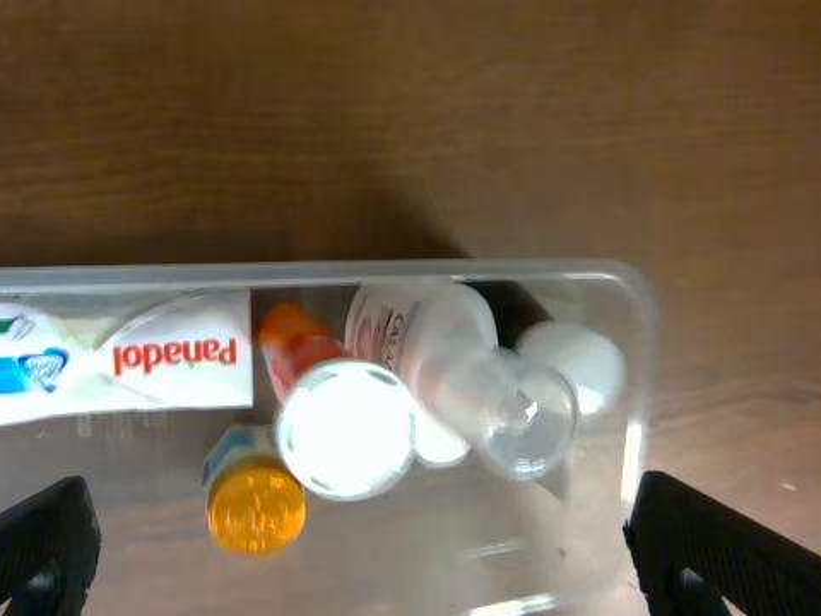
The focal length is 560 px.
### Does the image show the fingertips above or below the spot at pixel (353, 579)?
In the image, the fingertips are above the spot at pixel (353, 579).

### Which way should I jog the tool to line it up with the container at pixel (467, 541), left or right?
The answer is right.

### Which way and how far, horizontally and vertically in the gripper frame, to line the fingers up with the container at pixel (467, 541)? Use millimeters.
Move the gripper 57 mm to the right and 187 mm down.

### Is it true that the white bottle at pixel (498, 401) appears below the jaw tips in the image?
No.

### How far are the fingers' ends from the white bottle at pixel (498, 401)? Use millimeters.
The gap is 65 mm.

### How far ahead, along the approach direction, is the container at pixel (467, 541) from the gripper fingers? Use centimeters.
About 15.6 cm, forward only.

